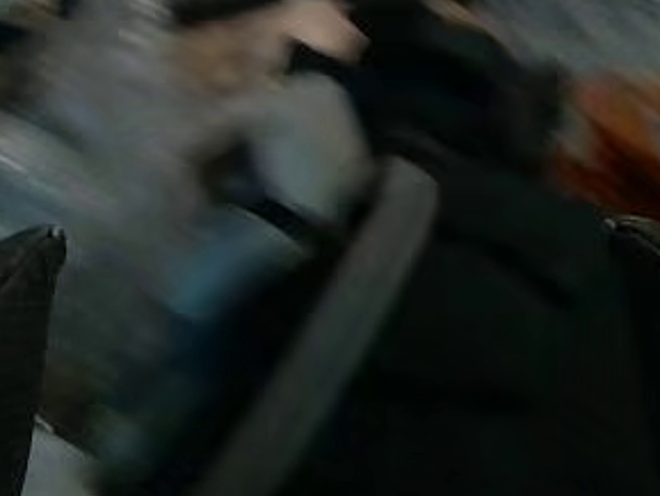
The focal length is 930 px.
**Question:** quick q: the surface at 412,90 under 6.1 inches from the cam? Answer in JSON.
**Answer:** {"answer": false}

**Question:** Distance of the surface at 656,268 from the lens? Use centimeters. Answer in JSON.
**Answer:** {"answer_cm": 9.9}

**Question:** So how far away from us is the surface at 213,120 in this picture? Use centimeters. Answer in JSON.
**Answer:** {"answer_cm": 22.6}

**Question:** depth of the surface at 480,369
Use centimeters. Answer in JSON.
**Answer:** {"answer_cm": 18.4}

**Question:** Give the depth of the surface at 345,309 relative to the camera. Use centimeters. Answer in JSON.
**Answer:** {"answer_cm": 16.6}

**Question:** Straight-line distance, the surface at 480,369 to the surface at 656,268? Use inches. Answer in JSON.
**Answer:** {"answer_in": 3.5}

